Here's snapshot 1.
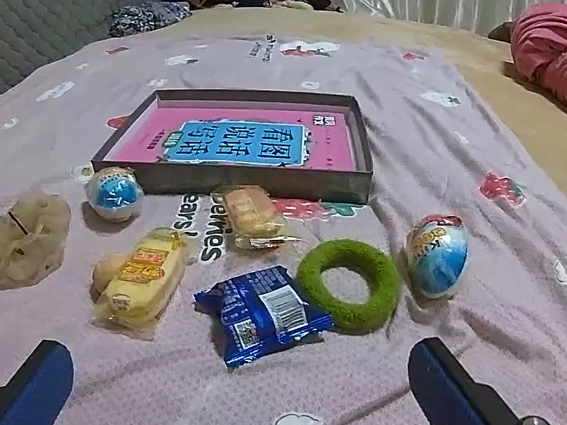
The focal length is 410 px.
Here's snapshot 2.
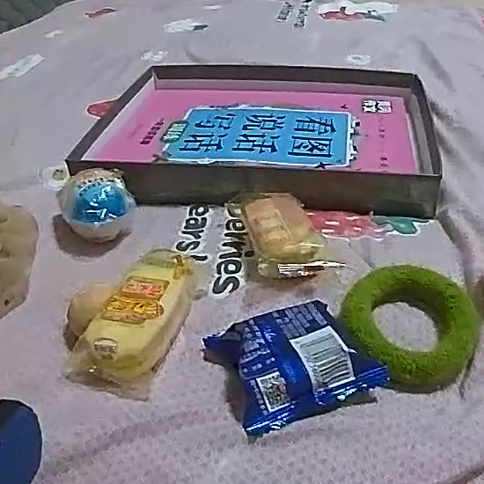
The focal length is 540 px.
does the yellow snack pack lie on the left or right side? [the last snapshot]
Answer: left
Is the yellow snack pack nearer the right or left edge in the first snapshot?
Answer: left
